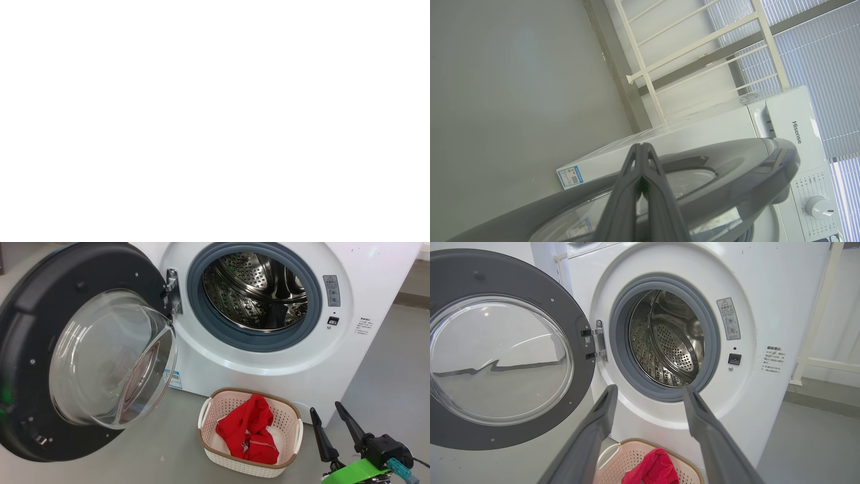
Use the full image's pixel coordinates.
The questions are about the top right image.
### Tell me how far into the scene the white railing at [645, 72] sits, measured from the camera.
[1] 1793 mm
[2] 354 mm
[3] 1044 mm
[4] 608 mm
[3]

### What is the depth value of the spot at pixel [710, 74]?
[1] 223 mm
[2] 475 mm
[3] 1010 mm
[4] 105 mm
[3]

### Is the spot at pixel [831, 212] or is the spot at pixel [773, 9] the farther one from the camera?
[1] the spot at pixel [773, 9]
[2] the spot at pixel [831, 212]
[1]

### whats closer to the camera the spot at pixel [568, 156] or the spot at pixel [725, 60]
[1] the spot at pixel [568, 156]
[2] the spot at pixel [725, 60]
[1]

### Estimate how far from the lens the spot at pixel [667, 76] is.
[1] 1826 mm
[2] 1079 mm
[2]

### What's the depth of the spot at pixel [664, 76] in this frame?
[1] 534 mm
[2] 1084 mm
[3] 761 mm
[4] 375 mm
[2]

